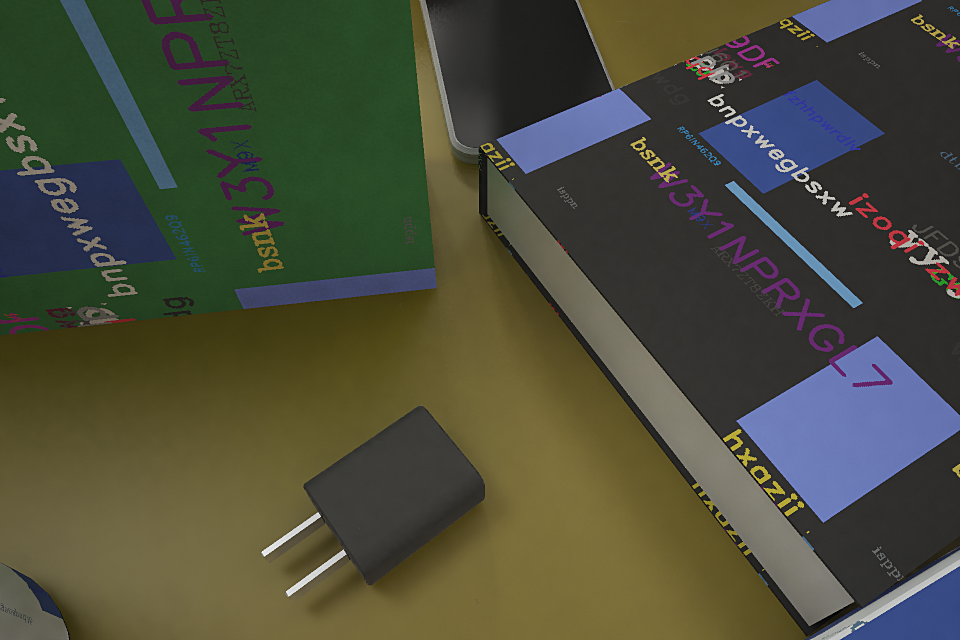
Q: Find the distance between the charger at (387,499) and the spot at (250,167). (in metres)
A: 0.096
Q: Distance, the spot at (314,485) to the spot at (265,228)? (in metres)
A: 0.076
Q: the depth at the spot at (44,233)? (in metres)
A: 0.207
